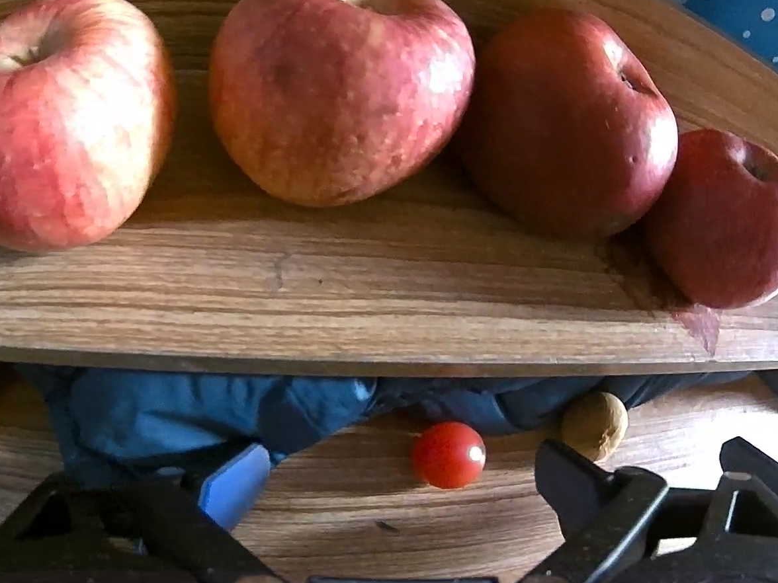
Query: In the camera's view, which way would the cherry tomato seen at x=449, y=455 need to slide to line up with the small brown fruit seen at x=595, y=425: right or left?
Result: right
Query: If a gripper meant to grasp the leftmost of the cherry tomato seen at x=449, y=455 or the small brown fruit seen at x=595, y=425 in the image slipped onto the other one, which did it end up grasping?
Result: the small brown fruit
